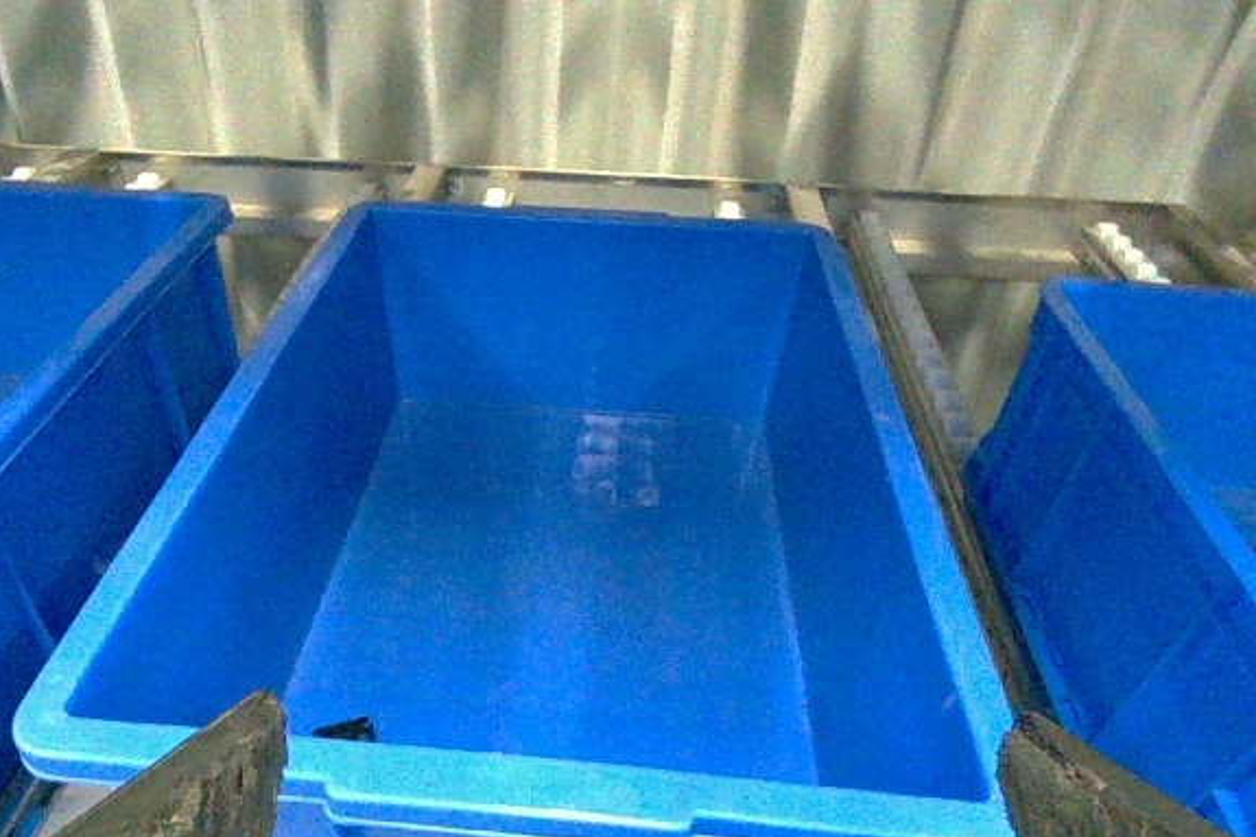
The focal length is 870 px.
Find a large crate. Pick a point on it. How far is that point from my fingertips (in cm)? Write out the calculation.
Where the fingertips would meet: at (633, 721), depth ≈ 10.2 cm
Large crate: at (553, 497), depth ≈ 67.1 cm
Ahead = object depth - fingertip depth = 67.1 - 10.2 = 56.9 cm
Right of the fingertips ≈ -1.1 cm
Down from the fingertips ≈ -5.3 cm
Straight-line distance = √(ahead² + right² + down²) = √(56.9² + (-1.1)² + (-5.3)²) = 57.2 cm
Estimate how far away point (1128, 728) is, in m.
0.441
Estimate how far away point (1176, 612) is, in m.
0.414
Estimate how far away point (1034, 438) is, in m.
0.569
